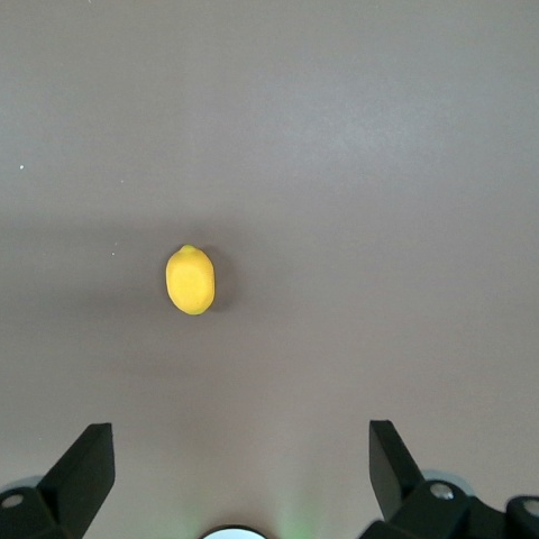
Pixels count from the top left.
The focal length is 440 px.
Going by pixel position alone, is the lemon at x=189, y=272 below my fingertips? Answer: No.
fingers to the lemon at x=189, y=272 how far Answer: My estimate: 396 millimetres.
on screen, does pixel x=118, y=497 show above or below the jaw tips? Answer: In the picture, pixel x=118, y=497 is below the jaw tips.
